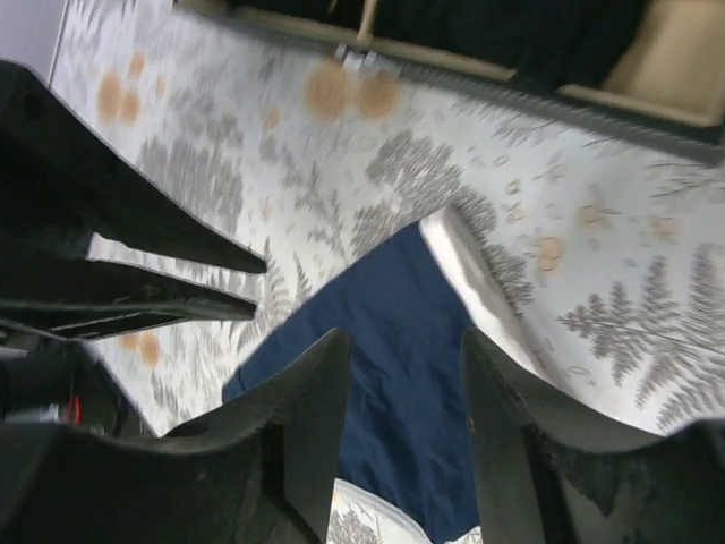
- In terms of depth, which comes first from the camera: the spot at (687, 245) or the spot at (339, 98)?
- The spot at (687, 245).
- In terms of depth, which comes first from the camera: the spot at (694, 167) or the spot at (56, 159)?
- The spot at (56, 159).
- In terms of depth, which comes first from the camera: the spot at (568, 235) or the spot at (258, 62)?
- The spot at (568, 235).
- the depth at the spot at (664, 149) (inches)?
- 7.9 inches.
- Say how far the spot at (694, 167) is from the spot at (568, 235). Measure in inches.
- 2.4 inches.
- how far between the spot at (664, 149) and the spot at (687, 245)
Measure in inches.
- 1.7 inches.
